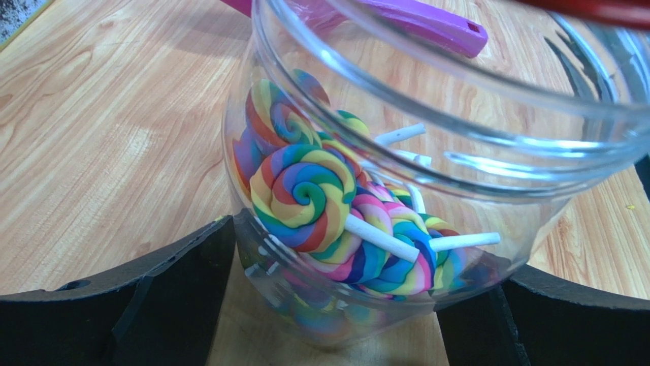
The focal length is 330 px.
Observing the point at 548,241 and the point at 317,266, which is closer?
the point at 317,266

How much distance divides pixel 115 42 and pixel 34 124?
0.079 meters

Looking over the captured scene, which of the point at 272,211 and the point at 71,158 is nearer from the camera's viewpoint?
the point at 272,211

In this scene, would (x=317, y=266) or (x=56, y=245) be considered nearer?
(x=317, y=266)

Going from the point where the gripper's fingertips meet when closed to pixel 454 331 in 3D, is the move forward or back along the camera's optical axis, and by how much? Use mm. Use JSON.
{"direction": "back", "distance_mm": 39}

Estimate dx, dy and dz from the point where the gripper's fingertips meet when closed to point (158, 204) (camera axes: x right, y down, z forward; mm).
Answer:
(-82, -10, 9)

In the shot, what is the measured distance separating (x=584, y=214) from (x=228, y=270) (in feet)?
0.632

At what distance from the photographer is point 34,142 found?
0.170 meters

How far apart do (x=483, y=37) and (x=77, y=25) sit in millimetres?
292

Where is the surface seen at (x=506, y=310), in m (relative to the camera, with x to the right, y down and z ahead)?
(0.043, 0.030, 0.079)

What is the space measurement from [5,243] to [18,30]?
0.162m

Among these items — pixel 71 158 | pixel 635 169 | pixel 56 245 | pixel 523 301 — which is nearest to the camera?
pixel 523 301

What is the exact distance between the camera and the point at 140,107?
0.630 feet

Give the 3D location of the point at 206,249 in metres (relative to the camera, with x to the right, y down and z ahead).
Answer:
(-0.043, 0.022, 0.114)

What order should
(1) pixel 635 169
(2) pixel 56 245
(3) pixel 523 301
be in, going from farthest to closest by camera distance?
1. (1) pixel 635 169
2. (2) pixel 56 245
3. (3) pixel 523 301

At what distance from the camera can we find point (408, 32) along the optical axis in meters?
0.240

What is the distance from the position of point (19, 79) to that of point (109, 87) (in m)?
0.051

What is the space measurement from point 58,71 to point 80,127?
0.177 ft

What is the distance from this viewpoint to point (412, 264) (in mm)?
77

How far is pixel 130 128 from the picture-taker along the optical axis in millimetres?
182

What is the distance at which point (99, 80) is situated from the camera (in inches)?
7.88

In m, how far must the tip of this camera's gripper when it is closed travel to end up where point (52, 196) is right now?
0.131

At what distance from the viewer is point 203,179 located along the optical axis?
169 millimetres

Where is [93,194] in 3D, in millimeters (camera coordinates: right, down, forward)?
(-114, 4, 157)

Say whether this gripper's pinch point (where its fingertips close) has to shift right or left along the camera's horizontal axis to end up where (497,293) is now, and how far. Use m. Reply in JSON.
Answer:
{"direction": "right", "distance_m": 0.043}

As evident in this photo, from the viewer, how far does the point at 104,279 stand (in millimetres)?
79

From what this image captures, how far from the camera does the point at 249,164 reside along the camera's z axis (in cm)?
8.9
